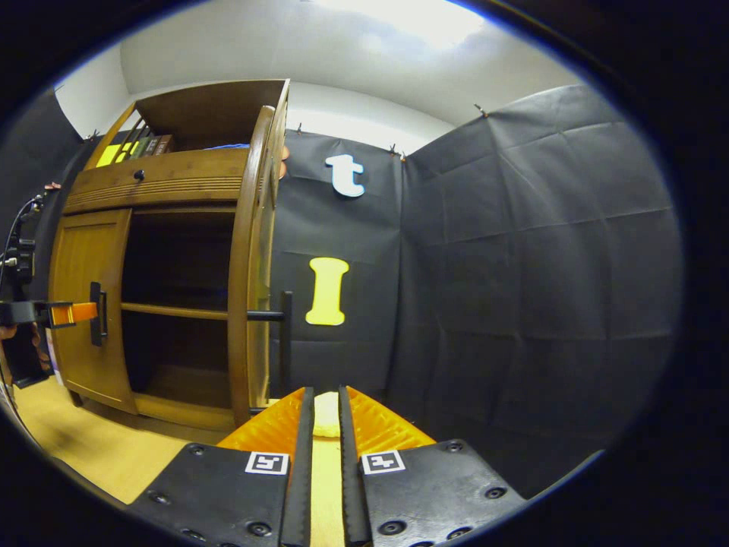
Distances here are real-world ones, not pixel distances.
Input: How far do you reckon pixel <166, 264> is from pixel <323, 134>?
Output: 47.6 inches
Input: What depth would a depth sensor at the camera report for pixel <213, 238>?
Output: 25.1 inches
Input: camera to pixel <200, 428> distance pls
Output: 13.4 inches
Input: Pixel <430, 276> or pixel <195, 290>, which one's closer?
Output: pixel <195, 290>
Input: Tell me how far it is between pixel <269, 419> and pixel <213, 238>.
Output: 28.3 inches
